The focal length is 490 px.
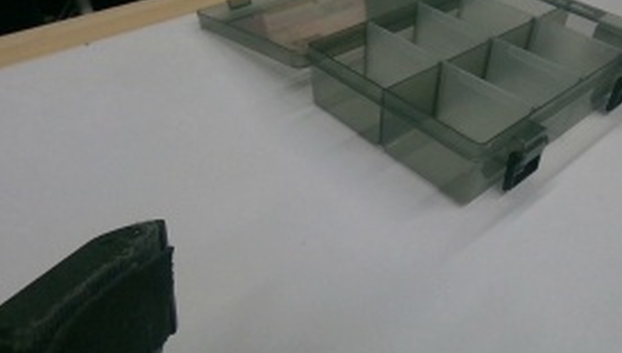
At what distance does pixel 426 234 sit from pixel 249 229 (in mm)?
88

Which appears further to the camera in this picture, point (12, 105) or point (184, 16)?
point (184, 16)

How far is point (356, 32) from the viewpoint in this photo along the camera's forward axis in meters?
0.316

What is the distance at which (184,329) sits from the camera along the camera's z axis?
20.9 cm

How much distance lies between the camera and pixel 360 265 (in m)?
0.228

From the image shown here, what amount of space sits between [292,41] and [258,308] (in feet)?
0.752

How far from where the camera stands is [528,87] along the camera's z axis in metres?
0.294

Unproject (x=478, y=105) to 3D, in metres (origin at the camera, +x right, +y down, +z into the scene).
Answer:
(0.095, -0.040, 0.271)

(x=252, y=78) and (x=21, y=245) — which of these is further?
(x=252, y=78)

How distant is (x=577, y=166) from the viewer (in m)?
0.274

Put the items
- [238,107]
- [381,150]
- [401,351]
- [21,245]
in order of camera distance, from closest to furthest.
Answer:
[401,351], [21,245], [381,150], [238,107]

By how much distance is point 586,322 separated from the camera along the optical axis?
20.0 cm

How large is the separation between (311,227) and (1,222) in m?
0.153

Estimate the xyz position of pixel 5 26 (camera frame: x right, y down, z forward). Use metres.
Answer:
(-0.777, -0.384, 1.381)

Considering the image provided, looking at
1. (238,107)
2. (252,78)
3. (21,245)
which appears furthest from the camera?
(252,78)

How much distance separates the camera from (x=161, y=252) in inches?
3.30

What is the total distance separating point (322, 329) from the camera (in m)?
0.205

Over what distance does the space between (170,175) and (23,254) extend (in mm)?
77

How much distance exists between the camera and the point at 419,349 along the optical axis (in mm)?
196

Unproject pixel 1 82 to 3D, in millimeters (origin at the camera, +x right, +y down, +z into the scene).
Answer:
(-202, -61, 351)

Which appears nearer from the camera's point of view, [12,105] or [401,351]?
[401,351]

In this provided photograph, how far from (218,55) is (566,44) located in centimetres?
24.1

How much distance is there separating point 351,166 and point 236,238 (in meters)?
0.078
